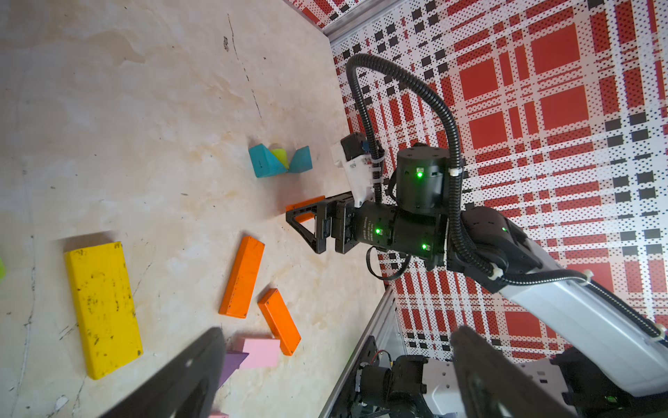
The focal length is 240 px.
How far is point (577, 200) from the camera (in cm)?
50.4
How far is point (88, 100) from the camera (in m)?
0.196
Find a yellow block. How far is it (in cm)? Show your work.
Position in the image: (96, 264)
Endpoints: (92, 247), (116, 368)
Size in the image = √((116 − 92)² + (368 − 247)²) = 123 px
True size ≈ 8.7 cm
Distance = focal length × true size / size in the image = 240 × 8.7 / 123 = 17.0 cm
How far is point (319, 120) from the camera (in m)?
0.527
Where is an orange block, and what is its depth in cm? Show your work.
Position in the image: (235, 305)
Endpoints: (230, 273), (255, 281)
Size in the image = √((255 − 230)² + (281 − 273)²) = 26 px
True size ≈ 3.1 cm
Distance = focal length × true size / size in the image = 240 × 3.1 / 26 = 28.6 cm
